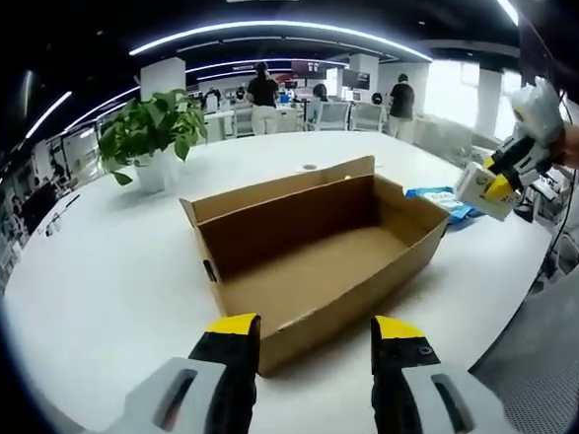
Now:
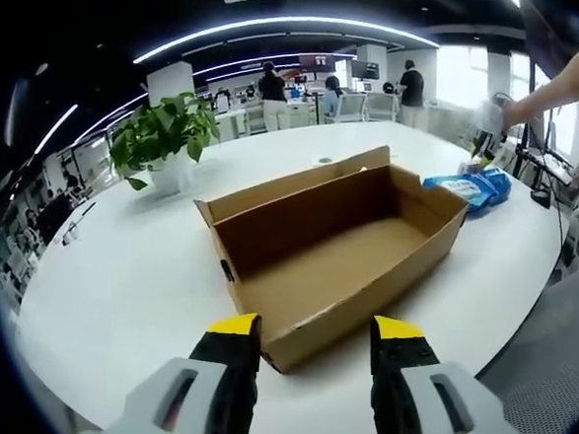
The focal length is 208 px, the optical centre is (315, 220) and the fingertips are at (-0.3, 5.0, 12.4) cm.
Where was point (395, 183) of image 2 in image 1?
[377, 193]
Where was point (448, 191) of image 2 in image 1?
[430, 203]
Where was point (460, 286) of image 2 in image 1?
[439, 294]
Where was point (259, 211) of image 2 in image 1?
[243, 214]
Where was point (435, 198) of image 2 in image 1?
[417, 209]
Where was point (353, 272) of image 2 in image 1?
[335, 278]
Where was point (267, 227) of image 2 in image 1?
[251, 230]
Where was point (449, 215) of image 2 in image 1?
[430, 226]
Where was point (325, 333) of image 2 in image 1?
[307, 336]
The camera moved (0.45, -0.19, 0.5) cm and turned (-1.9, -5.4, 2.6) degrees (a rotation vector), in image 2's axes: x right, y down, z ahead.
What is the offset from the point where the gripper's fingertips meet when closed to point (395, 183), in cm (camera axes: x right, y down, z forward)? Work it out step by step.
In image 1: (377, 193)
Lens distortion: small
Without the rotation = (377, 193) rotated by (1.9, 5.4, -2.6) degrees = (398, 182)
Disparity in x = 398 − 395 = 3 px, too small to triangulate
Estimated depth ≈ 32.8 cm
Right of the camera ≈ 13.3 cm
Down from the camera ≈ -6.1 cm
Offset = (right, down, depth) − fingertips = (13.3, -6.1, 32.8) − (-0.3, 5.0, 12.4) = (13.6, -11.1, 20.4) cm
Is that point where the fingertips would close? no
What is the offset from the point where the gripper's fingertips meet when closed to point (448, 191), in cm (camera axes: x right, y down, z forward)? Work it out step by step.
In image 1: (430, 203)
Lens distortion: too large to triangulate
Estimated depth ≈ 24.9 cm
Right of the camera ≈ 18.7 cm
Down from the camera ≈ -4.0 cm
Offset = (right, down, depth) − fingertips = (18.7, -4.0, 24.9) − (-0.3, 5.0, 12.4) = (19.0, -9.0, 12.5) cm
Is that point where the fingertips would close? no
